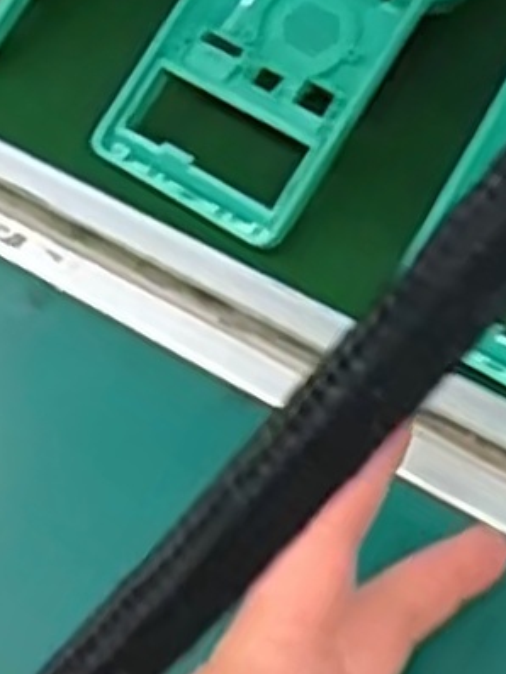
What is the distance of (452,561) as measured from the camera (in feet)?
1.085

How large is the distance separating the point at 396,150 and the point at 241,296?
0.283 ft

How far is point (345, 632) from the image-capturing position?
30.0 centimetres

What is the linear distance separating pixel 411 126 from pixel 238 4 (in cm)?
7.8

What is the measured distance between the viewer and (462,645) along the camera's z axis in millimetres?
319

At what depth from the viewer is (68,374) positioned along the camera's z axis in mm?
393

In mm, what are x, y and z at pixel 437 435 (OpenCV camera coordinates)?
(55, 29, 360)

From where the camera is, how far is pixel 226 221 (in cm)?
41.1

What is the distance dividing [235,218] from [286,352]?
0.053 meters

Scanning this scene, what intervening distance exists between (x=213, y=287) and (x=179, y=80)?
0.081 metres

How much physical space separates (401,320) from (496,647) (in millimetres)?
108

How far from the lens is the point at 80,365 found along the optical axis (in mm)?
394

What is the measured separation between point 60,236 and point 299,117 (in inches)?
3.64

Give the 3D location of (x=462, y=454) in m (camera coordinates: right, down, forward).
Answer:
(0.062, 0.034, 0.358)

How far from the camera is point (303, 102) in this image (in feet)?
1.365

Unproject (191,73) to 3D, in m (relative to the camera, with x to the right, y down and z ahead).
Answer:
(-0.022, -0.093, 0.426)

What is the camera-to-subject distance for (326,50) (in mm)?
424

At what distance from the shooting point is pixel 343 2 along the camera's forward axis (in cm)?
43.0
